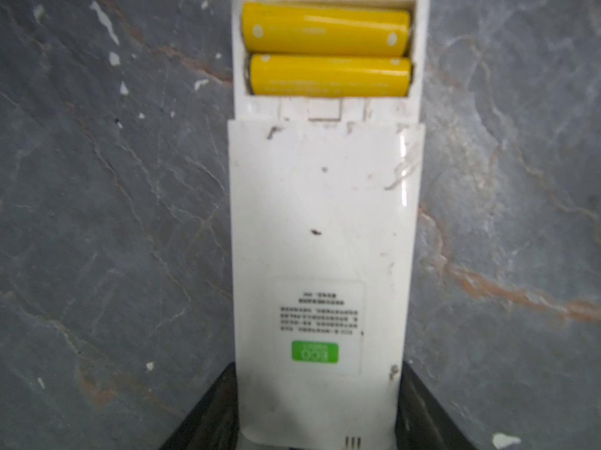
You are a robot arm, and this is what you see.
The surface at x=287, y=232 is at a depth of 0.074 meters.
The 3D distance between the surface at x=513, y=50 and the surface at x=287, y=232 comes to 0.086 meters.
The surface at x=588, y=428 is at a depth of 0.089 meters.
The surface at x=513, y=50 is at a depth of 0.073 meters.
